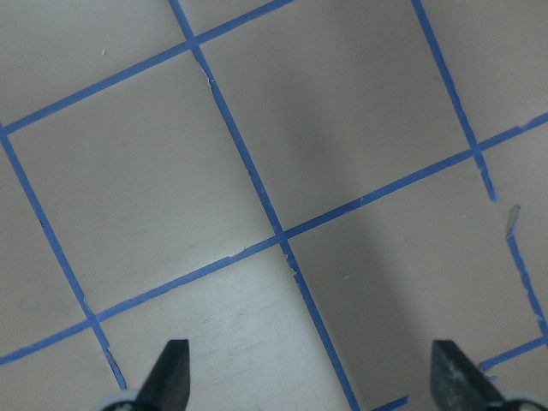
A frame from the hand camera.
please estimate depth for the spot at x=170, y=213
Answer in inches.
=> 17.8 inches
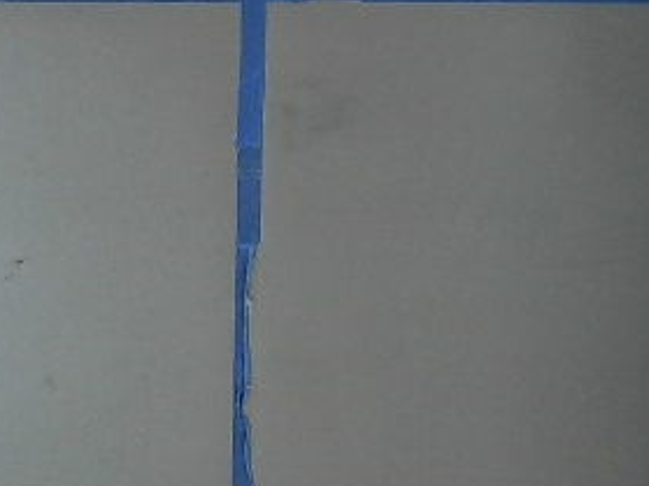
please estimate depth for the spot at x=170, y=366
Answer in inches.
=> 17.7 inches
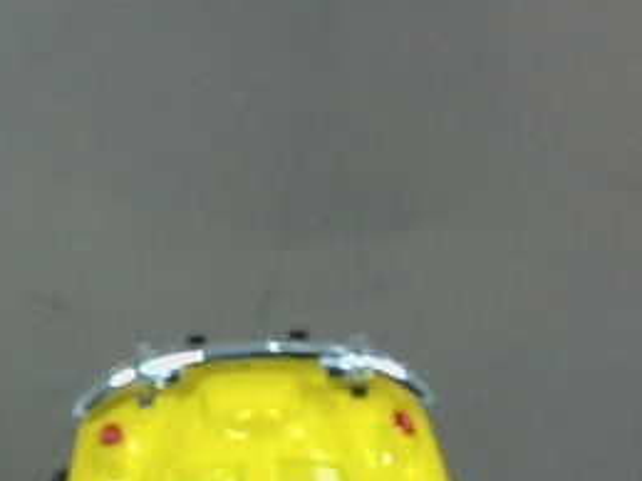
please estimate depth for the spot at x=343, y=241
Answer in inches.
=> 10.6 inches
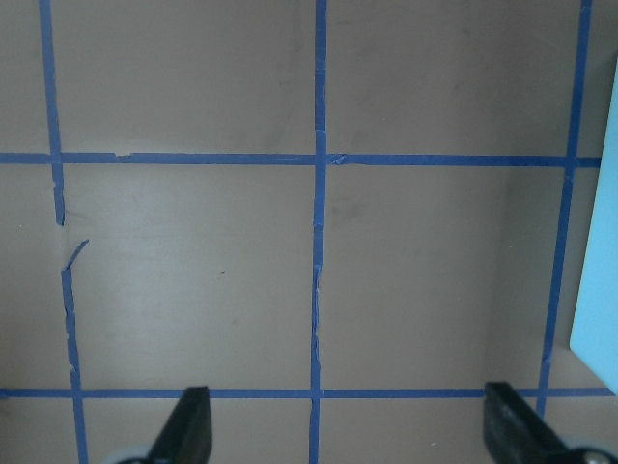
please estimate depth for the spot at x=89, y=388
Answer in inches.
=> 18.1 inches
